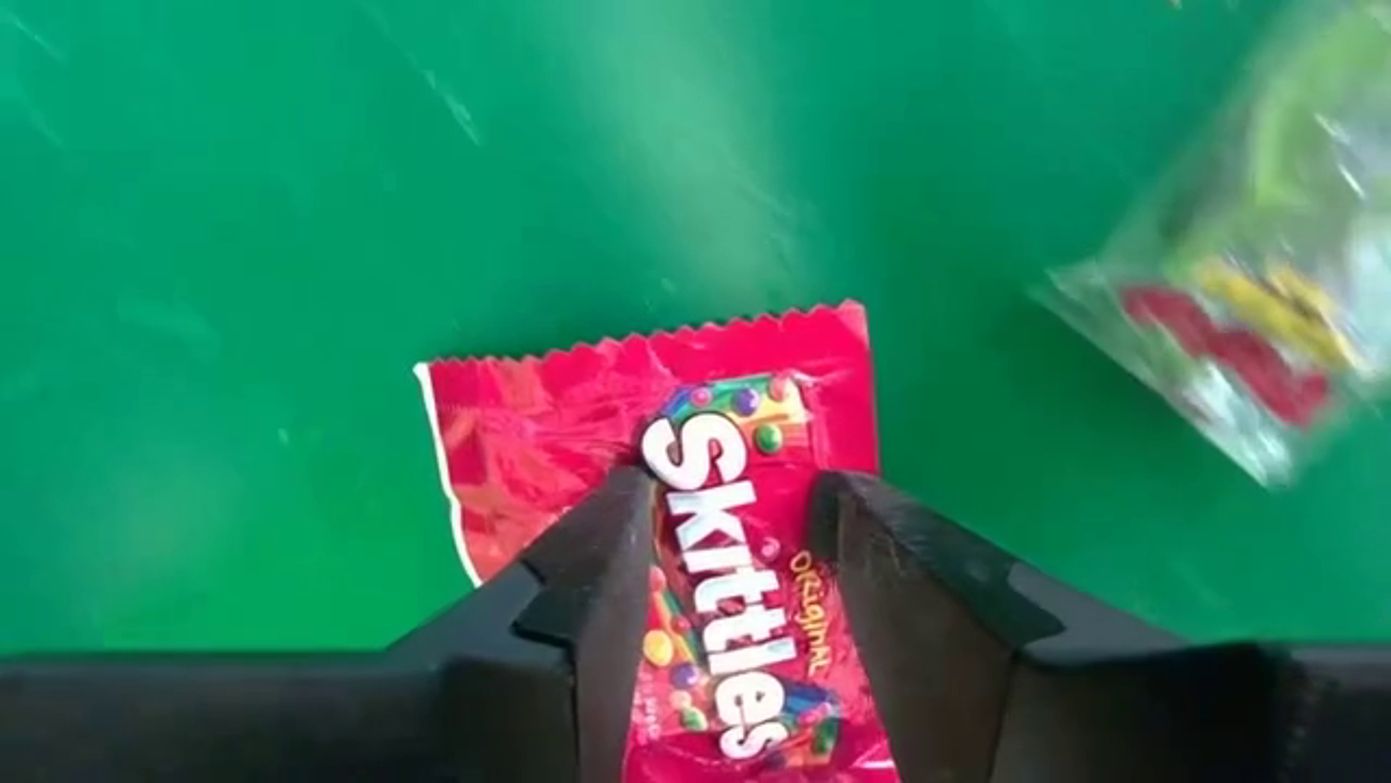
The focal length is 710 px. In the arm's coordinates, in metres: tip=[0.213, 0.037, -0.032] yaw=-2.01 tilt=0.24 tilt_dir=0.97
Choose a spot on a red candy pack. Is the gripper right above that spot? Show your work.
Red candy pack: at (731, 403)
Going straight down, the gripper lands at: (760, 506)
Error right in the image: about -0.005 m
Error up in the image: about 0.017 m
Image right, in the arm's axes = (cos(yaw), sin(yaw)) = (cos(-2.01), sin(-2.01)) = (-0.425, -0.905)
Image up, in the arm's axes = (-sin(yaw), cos(yaw)) = (0.905, -0.425)
Move = error right * image right + error up * image up = -0.005 * (-0.425, -0.905) + 0.017 * (0.905, -0.425) = (0.018, -0.003) m
New position = tip + move = (0.213, 0.037) + (0.018, -0.003) = (0.231, 0.034) m
Length of the move = sqrt(0.018^2 + (-0.003)^2) = 0.018 m
Lined up (within 0.02 m)? 0.018 < 0.02, so yes
